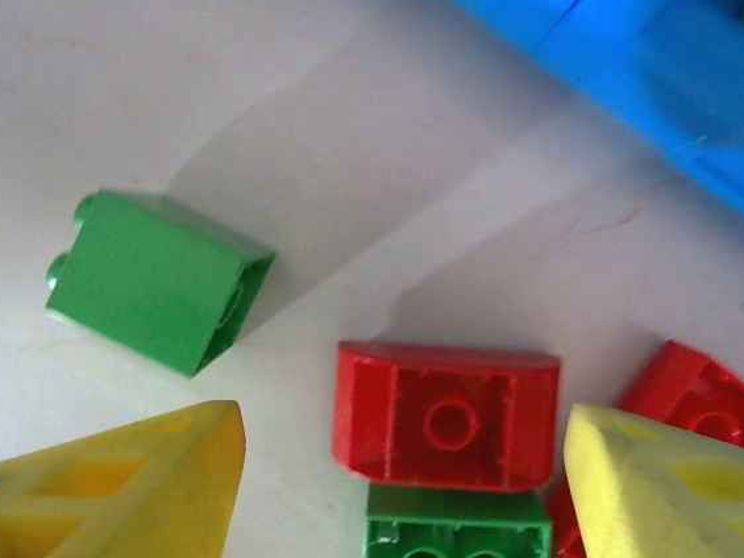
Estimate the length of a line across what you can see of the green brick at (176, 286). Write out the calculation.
True size ≈ 4.7 cm
Opposite edges: (75, 238), (244, 319)
Size in the image = √((244 - 75)² + (319 - 238)²) = 187 px
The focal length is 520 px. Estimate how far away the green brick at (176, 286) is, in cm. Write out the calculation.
Depth = focal length · true size / size in the image = 520 · 4.7 / 187 = 13.1 cm
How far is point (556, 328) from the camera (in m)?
0.153
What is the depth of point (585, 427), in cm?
8.5
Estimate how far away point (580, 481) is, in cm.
8.8
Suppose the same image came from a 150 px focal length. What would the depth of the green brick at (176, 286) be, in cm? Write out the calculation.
Depth = focal length · true size / size in the image = 150 · 4.7 / 187 = 3.8 cm
